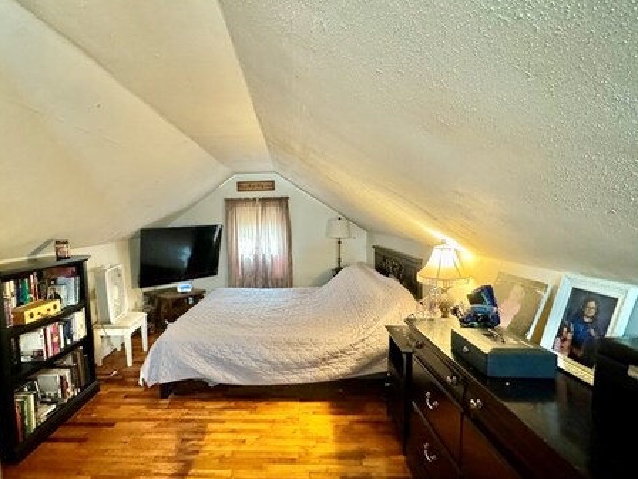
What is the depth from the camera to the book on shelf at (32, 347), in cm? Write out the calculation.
Edge pixels: (30, 331), (34, 360)
Actual size across the view ≈ 21.5 cm
Apparent size = √((34 - 30)² + (360 - 331)²) = 29 px
Focal length ≈ 370 px
Depth = focal length · actual size / apparent size = 370 · 21.5 / 29 = 274.3 cm
